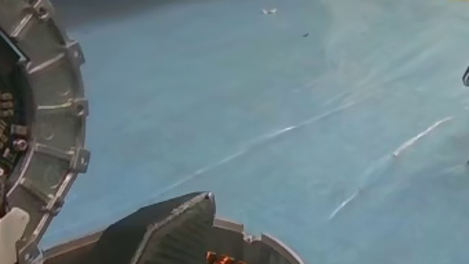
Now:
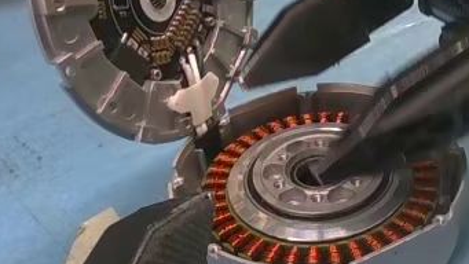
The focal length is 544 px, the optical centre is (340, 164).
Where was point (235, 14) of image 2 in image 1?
[59, 134]
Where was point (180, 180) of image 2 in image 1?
out of view
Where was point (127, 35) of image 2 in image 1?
out of view
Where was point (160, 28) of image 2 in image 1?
out of view
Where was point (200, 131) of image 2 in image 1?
out of view
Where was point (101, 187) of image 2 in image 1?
out of view
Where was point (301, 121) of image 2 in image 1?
hidden
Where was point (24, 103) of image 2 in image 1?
out of view
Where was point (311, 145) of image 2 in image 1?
out of view
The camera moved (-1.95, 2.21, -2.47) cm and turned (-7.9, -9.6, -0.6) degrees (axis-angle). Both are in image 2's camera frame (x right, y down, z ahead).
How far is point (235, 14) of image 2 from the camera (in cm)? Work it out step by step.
Match in image 1: (59, 134)
Lens distortion: small
Corrected for the turn = (59, 134) rotated by (7.9, 9.6, 0.6) degrees = (163, 60)
Disparity in x = 163 - 235 = -72 px
Pixels from centre = 163 - 340 = -177 px
Depth = (focal length * move right - pixels from centre * move ahead) / disparity = (544 * (-1.95) - (-177) * (-2.47)) / (-72) = (-1060.8 - 437.19) / (-72) = -1497.99 / (-72) = 20.8 cm
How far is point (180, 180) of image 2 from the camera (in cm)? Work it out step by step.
Match in image 1: out of view, so can't triangulate
Depth by eye: about 17.3 cm
